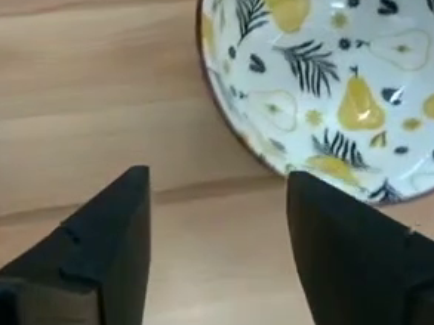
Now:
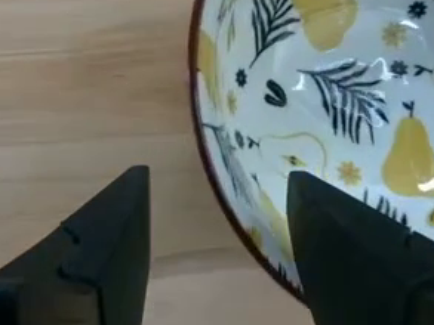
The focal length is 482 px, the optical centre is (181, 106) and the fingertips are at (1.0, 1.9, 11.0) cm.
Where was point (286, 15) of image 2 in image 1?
[261, 9]
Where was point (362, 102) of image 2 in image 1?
[320, 68]
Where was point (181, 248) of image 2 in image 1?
[201, 179]
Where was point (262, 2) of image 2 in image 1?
[243, 0]
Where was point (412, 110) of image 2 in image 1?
[356, 71]
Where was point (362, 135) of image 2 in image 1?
[321, 91]
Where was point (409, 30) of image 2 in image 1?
[349, 16]
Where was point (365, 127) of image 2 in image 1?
[323, 85]
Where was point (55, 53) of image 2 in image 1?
[103, 46]
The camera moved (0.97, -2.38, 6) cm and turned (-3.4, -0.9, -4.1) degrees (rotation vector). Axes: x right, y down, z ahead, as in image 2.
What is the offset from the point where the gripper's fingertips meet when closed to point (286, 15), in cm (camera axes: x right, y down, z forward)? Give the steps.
Match in image 1: (261, 9)
Lens distortion: small
Corrected for the turn = (261, 9) rotated by (3.4, 0.9, 4.1) degrees = (278, -15)
Shift in y = -15 - 15 = -30 px
Pixels from centre = -15 - 106 = -121 px
Depth = (focal length * move down - pixels from centre * move ahead) / shift = (482 * (-2.38) - (-121) * 6) / (-30) = (-1147.16 - (-726)) / (-30) = -421.16 / (-30) = 14.0 cm
Right of the camera = (x - centre x) * depth / focal length = (286 - 181) * 14.0 / 482 = 3.0 cm
Down from the camera = (y - centre y) * depth / focal length = (15 - 106) * 14.0 / 482 = -2.6 cm
From the fingertips = (right, down, depth) - fingertips = (3.0, -2.6, 14.0) - (1.0, 1.9, 11.0) = (2.0, -4.5, 3.0) cm
If I closed now, would that point be between the fingertips? no
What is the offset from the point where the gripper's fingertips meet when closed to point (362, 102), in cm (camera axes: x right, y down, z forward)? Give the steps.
Match in image 1: (320, 68)
Lens distortion: small
Corrected for the turn = (320, 68) rotated by (3.4, 0.9, 4.1) degrees = (332, 49)
Shift in y = 49 - 102 = -53 px
Pixels from centre = 49 - 106 = -57 px
Depth = (focal length * move down - pixels from centre * move ahead) / shift = (482 * (-2.38) - (-57) * 6) / (-53) = (-1147.16 - (-342)) / (-53) = -805.16 / (-53) = 15.2 cm
Right of the camera = (x - centre x) * depth / focal length = (362 - 181) * 15.2 / 482 = 5.7 cm
Down from the camera = (y - centre y) * depth / focal length = (102 - 106) * 15.2 / 482 = -0.1 cm
From the fingertips = (right, down, depth) - fingertips = (5.7, -0.1, 15.2) - (1.0, 1.9, 11.0) = (4.7, -2.0, 4.2) cm
If I closed now, would that point be between the fingertips? no
